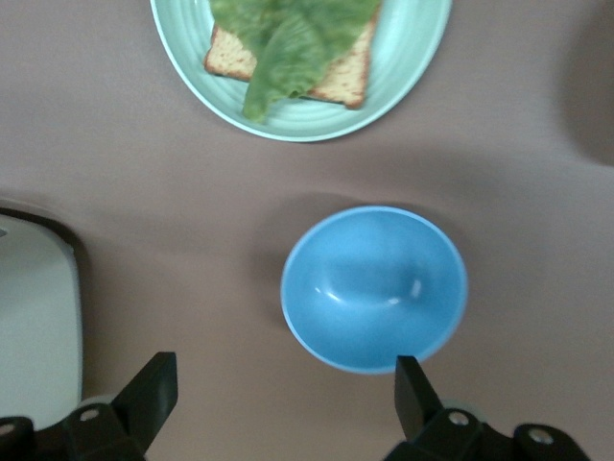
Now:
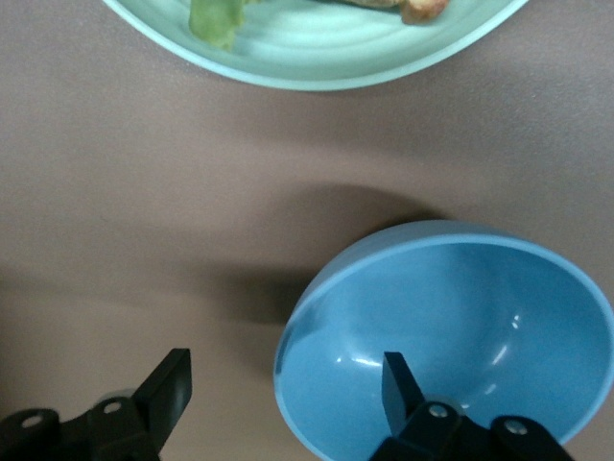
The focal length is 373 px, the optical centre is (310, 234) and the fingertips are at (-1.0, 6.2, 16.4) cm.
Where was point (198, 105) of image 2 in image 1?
[241, 150]
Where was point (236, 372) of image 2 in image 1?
[256, 319]
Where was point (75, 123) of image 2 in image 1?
[173, 161]
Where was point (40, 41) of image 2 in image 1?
[161, 119]
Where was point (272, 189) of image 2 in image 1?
[281, 197]
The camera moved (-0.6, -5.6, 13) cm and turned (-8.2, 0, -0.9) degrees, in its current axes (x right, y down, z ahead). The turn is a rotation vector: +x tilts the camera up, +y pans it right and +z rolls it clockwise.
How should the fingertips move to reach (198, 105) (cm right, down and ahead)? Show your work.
Match in image 1: (241, 150)
Lens distortion: small
Corrected for the turn = (241, 150) rotated by (8.2, 0, 0.9) degrees = (240, 90)
Shift in x = 240 - 198 = 42 px
Pixels from centre = 240 - 310 = -70 px
Depth = (focal length · move right - pixels from centre · move ahead) / shift = (373 · (-0.6) - (-70) · 13) / 42 = (-223.8 - (-910)) / 42 = 686.2 / 42 = 16.3 cm
Right of the camera = (x - centre x) · depth / focal length = (198 - 310) · 16.3 / 373 = -4.9 cm
Down from the camera = (y - centre y) · depth / focal length = (105 - 234) · 16.3 / 373 = -5.6 cm
Offset = (right, down, depth) - fingertips = (-4.9, -5.6, 16.3) - (-1.0, 6.2, 16.4) = (-3.9, -11.8, -0.1) cm
Between the fingers? no
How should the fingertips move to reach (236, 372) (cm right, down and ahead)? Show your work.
Match in image 1: (256, 319)
Lens distortion: small
Corrected for the turn = (256, 319) rotated by (8.2, 0, 0.9) degrees = (256, 263)
Shift in y = 263 - 372 = -109 px
Pixels from centre = 263 - 234 = 29 px
Depth = (focal length · move down - pixels from centre · move ahead) / shift = (373 · (-5.6) - 29 · 13) / (-109) = (-2088.8 - 377) / (-109) = -2465.8 / (-109) = 22.6 cm
Right of the camera = (x - centre x) · depth / focal length = (236 - 310) · 22.6 / 373 = -4.5 cm
Down from the camera = (y - centre y) · depth / focal length = (372 - 234) · 22.6 / 373 = 8.4 cm
Offset = (right, down, depth) - fingertips = (-4.5, 8.4, 22.6) - (-1.0, 6.2, 16.4) = (-3.5, 2.2, 6.2) cm
Between the fingers? no
